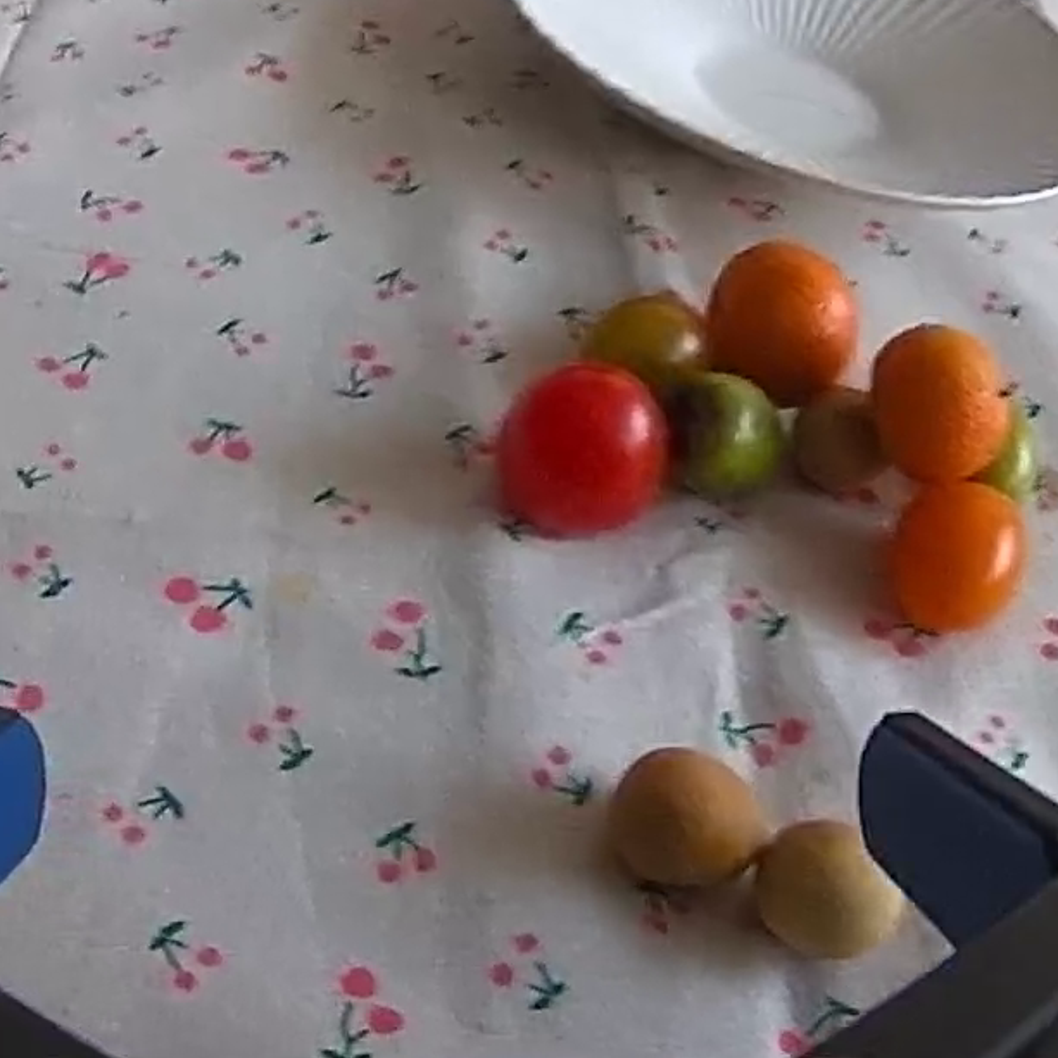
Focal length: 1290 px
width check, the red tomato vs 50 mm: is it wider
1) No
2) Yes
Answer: 1)
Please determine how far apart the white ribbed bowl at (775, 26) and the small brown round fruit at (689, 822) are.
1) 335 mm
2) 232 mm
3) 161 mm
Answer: 1)
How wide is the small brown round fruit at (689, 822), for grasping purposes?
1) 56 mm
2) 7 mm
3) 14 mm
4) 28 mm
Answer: 4)
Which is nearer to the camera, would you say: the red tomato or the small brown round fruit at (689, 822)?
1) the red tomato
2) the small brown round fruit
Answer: 2)
